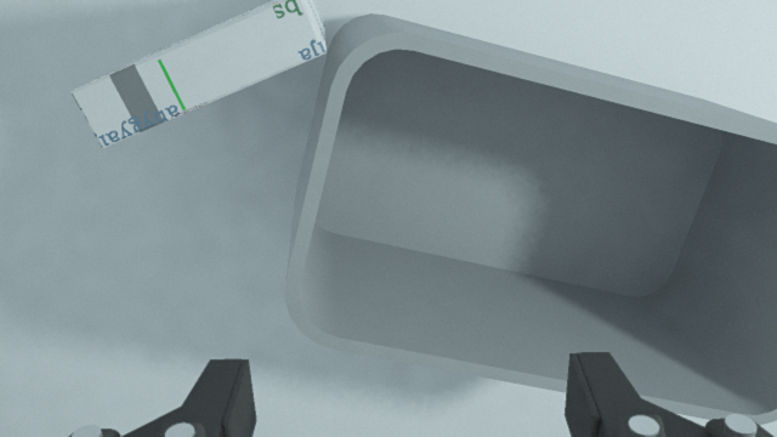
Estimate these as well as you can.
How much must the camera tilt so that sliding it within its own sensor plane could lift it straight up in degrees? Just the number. 71
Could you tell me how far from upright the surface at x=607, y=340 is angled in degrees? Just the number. 0
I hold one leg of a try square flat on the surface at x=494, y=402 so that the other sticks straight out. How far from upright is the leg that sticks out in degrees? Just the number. 0
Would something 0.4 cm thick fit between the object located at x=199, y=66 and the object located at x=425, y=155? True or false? true
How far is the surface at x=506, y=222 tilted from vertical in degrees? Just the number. 90
